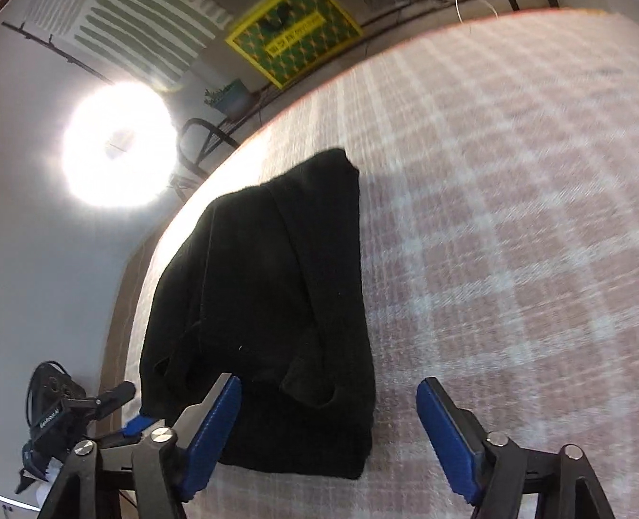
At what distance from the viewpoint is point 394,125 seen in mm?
259

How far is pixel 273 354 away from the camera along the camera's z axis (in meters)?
0.172

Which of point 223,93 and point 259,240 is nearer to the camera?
point 259,240

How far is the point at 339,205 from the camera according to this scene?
217mm

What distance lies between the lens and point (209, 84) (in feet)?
3.037

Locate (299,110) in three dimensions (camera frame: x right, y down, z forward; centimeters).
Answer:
(-3.2, -24.3, 43.3)

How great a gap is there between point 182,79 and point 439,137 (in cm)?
107.6

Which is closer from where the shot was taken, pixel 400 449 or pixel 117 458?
pixel 117 458

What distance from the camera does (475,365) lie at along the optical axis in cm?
13.0

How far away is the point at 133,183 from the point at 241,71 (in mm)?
608

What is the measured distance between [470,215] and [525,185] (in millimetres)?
45

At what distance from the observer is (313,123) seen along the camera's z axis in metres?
0.374

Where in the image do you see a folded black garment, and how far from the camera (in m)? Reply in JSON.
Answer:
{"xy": [274, 302], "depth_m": 0.189}

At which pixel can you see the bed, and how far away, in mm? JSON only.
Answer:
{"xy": [535, 254], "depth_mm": 131}

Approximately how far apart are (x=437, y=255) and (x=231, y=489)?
0.259m

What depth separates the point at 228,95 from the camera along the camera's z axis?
3.081 feet

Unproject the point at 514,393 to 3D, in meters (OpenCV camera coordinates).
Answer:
(0.096, 0.062, 0.109)

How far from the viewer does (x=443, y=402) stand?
3.28 inches

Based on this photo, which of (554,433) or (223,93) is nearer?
(554,433)
